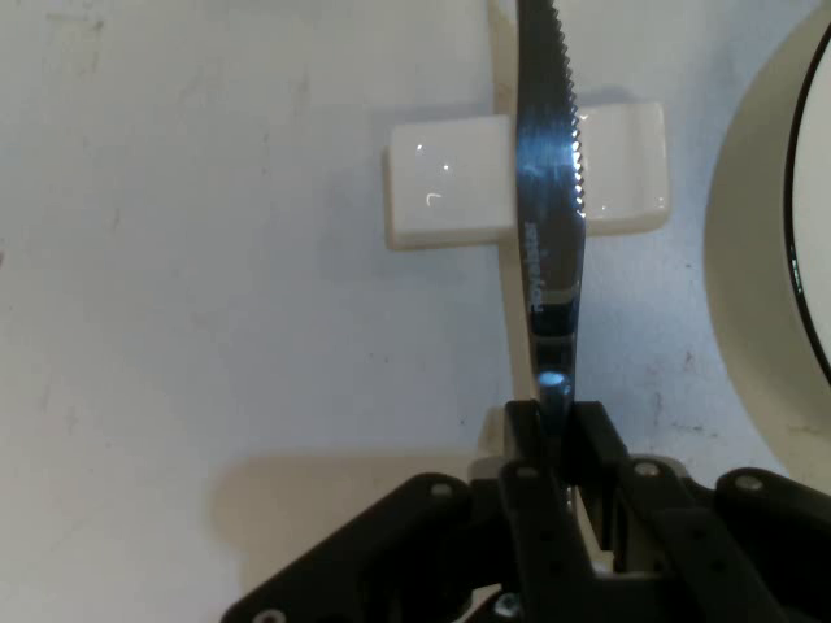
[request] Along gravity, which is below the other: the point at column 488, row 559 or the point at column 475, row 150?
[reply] the point at column 475, row 150
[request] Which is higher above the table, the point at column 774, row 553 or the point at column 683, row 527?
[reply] the point at column 683, row 527
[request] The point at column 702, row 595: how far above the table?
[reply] 123 mm
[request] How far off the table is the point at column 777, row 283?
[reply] 0 mm
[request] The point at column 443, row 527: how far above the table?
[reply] 94 mm
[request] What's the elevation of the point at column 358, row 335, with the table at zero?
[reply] 0 mm
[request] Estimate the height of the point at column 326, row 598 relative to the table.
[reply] 119 mm
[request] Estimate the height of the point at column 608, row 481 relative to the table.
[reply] 76 mm
